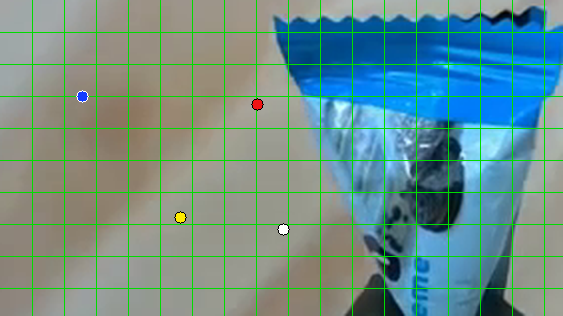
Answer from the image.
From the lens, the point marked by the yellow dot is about 19.0 centimeters away.
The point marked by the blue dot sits 18.2 centimeters from the camera.
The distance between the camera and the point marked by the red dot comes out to 18.8 centimeters.
